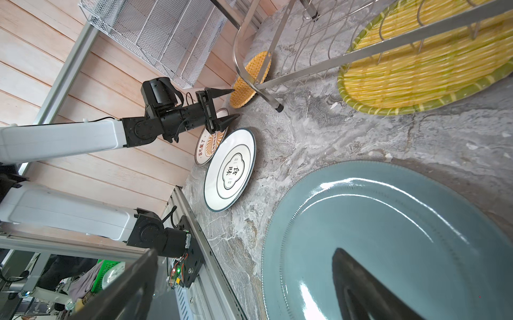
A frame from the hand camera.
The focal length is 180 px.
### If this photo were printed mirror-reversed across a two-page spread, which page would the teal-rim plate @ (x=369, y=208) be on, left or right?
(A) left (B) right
(A)

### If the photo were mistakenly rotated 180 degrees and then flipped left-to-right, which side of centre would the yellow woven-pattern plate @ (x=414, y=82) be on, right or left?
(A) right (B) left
(A)

